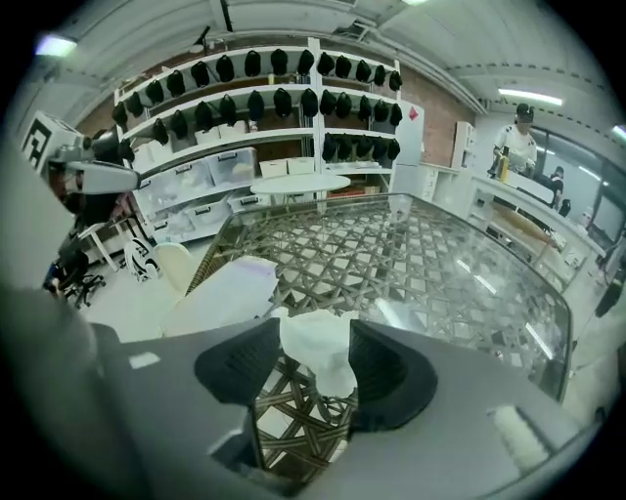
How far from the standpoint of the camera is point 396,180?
1.723 m

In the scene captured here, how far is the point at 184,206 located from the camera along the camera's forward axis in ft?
3.995

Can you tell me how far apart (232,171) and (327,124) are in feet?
4.421

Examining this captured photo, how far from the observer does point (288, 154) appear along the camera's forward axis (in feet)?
5.639

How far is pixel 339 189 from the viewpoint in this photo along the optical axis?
1.883 meters

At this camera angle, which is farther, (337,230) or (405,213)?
(405,213)

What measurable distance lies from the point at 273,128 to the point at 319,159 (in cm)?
85.0

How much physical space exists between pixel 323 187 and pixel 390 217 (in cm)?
28.8

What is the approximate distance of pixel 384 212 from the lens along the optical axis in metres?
0.380

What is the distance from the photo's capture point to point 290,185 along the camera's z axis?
613 millimetres

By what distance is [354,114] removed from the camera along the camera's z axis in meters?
1.553

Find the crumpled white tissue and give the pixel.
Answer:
(318,342)

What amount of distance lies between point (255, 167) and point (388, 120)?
155.8cm

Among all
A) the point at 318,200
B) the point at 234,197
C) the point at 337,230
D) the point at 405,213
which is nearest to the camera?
the point at 337,230

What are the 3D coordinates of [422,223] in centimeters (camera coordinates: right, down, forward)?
(26.3, -6.7, 32.1)

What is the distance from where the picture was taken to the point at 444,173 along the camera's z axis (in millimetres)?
1982

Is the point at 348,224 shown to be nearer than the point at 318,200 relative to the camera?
Yes

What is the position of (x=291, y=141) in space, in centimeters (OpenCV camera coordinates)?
(-32.1, -139.6, 162.3)
